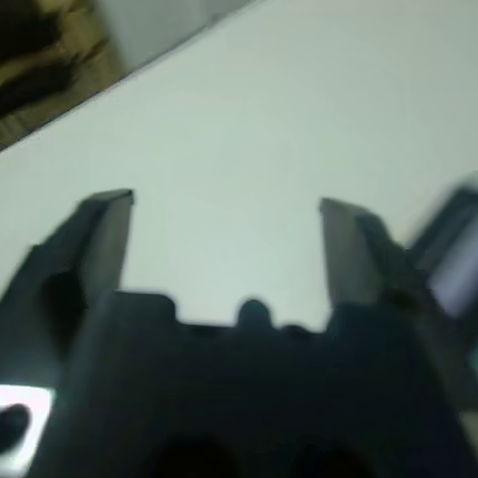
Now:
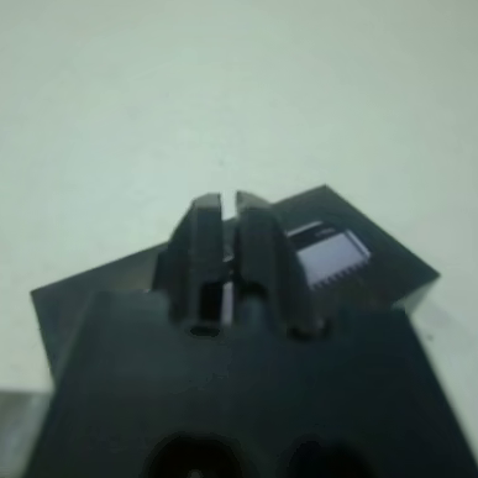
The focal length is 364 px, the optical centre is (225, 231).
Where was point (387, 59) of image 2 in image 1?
[408, 66]
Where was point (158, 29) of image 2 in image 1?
[224, 113]
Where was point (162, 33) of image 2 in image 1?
[231, 116]
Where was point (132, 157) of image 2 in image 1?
[305, 213]
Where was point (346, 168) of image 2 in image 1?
[449, 161]
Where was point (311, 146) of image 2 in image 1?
[413, 156]
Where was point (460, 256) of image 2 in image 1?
out of view
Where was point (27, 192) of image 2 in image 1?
[264, 261]
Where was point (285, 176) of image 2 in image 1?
[414, 183]
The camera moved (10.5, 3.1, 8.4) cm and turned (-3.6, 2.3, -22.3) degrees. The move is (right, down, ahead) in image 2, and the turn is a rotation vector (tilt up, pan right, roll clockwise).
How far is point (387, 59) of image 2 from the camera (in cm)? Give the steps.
In image 1: (408, 66)
Lens distortion: small
Corrected for the turn = (408, 66) rotated by (3.6, -2.3, 22.3) degrees = (447, 123)
Shift in y = 123 − 59 = 64 px
Pixels from centre = 123 − 231 = -108 px
Depth = (focal length × move down − pixels from centre × move ahead) ÷ shift = (364 × 3.1 − (-108) × 8.4) ÷ 64 = (1128.4 − (-907.2)) ÷ 64 = 2035.6 ÷ 64 = 31.8 cm
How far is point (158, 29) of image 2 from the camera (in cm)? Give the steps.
In image 1: (224, 113)
Lens distortion: small
Corrected for the turn = (224, 113) rotated by (3.6, -2.3, 22.3) degrees = (260, 94)
Shift in x = 260 − 158 = 102 px
Pixels from centre = 260 − 225 = 35 px
Depth = (focal length × move right − pixels from centre × move ahead) ÷ shift = (364 × 10.5 − 35 × 8.4) ÷ 102 = (3822 − 294) ÷ 102 = 3528 ÷ 102 = 34.6 cm
